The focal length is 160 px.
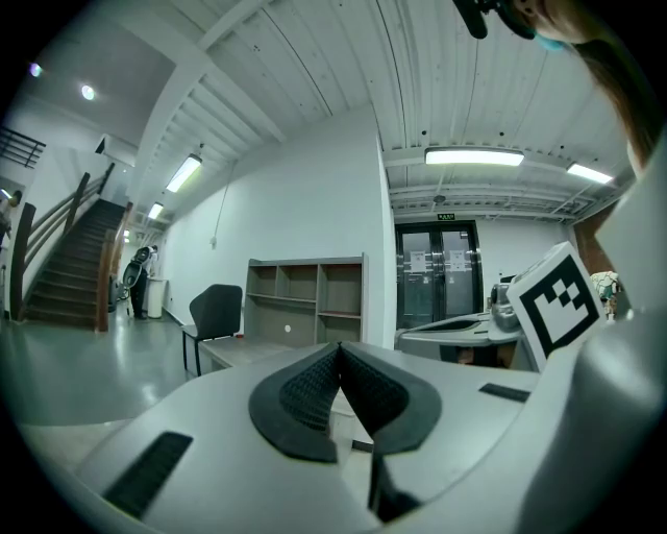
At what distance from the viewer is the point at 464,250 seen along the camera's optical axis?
9.113ft

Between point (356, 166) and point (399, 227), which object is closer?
point (356, 166)

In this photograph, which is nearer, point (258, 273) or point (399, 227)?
point (258, 273)

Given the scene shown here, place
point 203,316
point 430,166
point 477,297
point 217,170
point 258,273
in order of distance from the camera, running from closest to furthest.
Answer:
point 203,316
point 258,273
point 430,166
point 217,170
point 477,297

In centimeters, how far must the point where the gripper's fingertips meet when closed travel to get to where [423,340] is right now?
8.1

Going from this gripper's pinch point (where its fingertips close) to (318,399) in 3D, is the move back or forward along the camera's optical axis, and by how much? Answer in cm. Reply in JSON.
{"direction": "back", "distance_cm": 3.3}

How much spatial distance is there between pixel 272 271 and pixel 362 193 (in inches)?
33.97

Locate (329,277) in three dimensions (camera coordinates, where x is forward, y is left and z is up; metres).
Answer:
(0.962, 0.028, -0.079)

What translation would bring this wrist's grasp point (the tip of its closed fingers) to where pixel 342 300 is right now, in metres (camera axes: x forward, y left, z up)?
(0.798, -0.039, -0.157)

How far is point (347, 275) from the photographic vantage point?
92.1 centimetres

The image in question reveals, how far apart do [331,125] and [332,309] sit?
65.00 inches

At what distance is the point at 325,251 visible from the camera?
102.1 centimetres

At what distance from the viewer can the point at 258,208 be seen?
1.394 meters

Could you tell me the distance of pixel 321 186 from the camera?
113.0 cm

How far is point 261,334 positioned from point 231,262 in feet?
2.660

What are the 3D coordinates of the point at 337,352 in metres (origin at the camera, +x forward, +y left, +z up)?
(0.100, -0.002, -0.060)

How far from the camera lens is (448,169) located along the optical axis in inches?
71.26

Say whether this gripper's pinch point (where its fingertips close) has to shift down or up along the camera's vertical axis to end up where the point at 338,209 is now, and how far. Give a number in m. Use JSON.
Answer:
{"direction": "up", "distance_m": 0.437}

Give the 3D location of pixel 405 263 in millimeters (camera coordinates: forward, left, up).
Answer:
(3236, -1551, 40)

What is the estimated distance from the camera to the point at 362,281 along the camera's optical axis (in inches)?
30.04

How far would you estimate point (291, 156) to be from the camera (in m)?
1.351

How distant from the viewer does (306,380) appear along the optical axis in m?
0.070

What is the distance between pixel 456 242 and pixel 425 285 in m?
1.170

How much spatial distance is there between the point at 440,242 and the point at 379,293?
3041mm

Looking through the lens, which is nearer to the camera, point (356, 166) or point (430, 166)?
point (356, 166)

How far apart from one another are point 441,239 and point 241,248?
3.621m

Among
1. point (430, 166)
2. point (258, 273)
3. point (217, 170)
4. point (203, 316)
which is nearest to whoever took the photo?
point (203, 316)
